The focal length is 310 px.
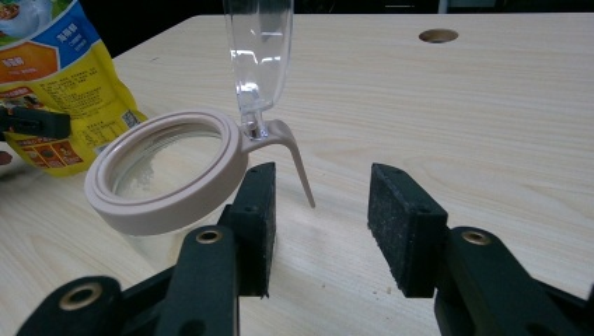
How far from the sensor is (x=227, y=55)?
48.5 centimetres

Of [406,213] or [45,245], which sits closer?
[406,213]

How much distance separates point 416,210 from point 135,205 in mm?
112

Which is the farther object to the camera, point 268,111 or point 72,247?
point 268,111

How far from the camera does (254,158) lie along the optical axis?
28.6 centimetres

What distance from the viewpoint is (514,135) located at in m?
0.251

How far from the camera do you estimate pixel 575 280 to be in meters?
0.164

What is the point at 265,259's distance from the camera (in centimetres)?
7.6

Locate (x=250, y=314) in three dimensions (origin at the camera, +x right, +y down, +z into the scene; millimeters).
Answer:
(-27, 87, 181)

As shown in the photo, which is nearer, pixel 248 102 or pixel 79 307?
pixel 79 307

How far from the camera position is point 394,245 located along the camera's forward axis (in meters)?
0.085

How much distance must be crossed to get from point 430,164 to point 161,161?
7.87 inches

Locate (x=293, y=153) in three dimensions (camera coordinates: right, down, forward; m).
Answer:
(-0.001, -0.008, 0.165)

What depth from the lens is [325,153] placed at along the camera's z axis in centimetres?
27.4

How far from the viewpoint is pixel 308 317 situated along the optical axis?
17.4 cm

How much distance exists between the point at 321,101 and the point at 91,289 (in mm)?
307

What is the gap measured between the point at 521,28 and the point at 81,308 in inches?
20.15
